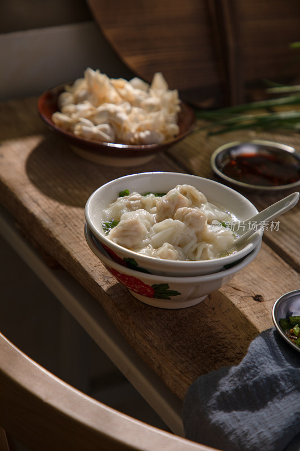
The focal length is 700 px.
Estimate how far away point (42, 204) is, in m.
0.78
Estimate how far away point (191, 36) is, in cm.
106.0
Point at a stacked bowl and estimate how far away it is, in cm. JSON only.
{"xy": [168, 272], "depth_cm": 57.8}
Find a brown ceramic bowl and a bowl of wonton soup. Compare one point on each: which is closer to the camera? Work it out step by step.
Brown ceramic bowl: pixel (111, 148), depth ≈ 80.5 cm
Bowl of wonton soup: pixel (169, 222), depth ≈ 59.3 cm
Comparison: 59.3 < 80.5
Answer: bowl of wonton soup
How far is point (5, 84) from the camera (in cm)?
101.4
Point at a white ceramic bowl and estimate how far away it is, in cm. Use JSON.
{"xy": [166, 185], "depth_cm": 67.5}
